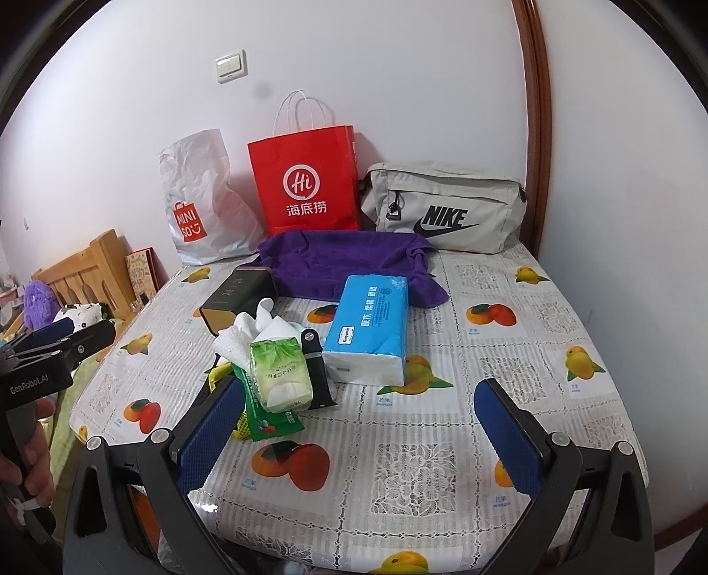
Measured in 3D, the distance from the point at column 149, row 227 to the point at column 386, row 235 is 85 cm.
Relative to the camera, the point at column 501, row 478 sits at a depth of 19 cm.
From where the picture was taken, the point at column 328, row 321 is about 42 cm away.
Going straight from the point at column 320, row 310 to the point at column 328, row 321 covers 3 cm.
